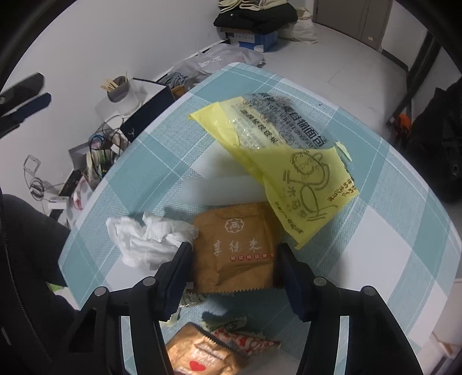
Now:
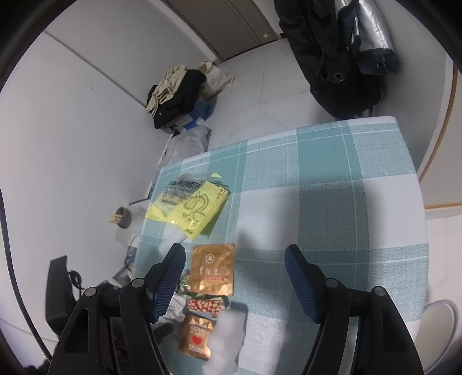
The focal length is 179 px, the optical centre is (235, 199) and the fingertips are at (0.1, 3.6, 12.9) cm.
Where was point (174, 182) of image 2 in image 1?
[270, 97]
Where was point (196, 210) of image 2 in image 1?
[309, 184]
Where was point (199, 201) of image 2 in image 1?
[317, 170]
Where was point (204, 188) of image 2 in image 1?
[329, 155]
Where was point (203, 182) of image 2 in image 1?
[328, 143]
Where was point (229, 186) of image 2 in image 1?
[355, 182]
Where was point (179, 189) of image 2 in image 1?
[284, 118]
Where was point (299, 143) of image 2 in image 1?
[426, 205]
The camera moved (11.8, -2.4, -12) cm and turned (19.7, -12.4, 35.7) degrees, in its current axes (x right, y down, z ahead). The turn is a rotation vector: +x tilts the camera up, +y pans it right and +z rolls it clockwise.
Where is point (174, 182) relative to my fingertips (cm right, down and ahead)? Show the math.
Match in image 1: (270, 97)
Lens distortion: significant, but it mostly cancels in the depth
Corrected for the turn = (270, 97) rotated by (-19.7, 12.4, -35.7) degrees = (259, 151)
Shift in x = 259 - 174 = 85 px
Pixels from centre = 259 - 235 = 24 px
Depth = (focal length * move right - pixels from centre * move ahead) / shift = (179 * 11.8 - 24 * (-12)) / 85 = (2112.2 - (-288)) / 85 = 2400.2 / 85 = 28.2 cm
Right of the camera ~ -10.1 cm
Down from the camera ~ -2.9 cm
Offset = (right, down, depth) - fingertips = (-10.1, -2.9, 28.2) - (0.1, 3.6, 12.9) = (-10.2, -6.5, 15.3) cm
Would the fingertips close on that exact spot? no
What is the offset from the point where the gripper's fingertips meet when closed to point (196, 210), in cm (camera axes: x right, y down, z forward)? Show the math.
Match in image 1: (309, 184)
Lens distortion: small
Corrected for the turn = (309, 184) rotated by (-19.7, 12.4, -35.7) degrees = (349, 186)
Shift in x = 349 - 196 = 153 px
Pixels from centre = 349 - 235 = 114 px
Depth = (focal length * move right - pixels from centre * move ahead) / shift = (179 * 11.8 - 114 * (-12)) / 153 = (2112.2 - (-1368)) / 153 = 3480.2 / 153 = 22.7 cm
Right of the camera ~ -5.1 cm
Down from the camera ~ 1.4 cm
Offset = (right, down, depth) - fingertips = (-5.1, 1.4, 22.7) - (0.1, 3.6, 12.9) = (-5.2, -2.2, 9.8) cm
Would the fingertips close on that exact spot? no
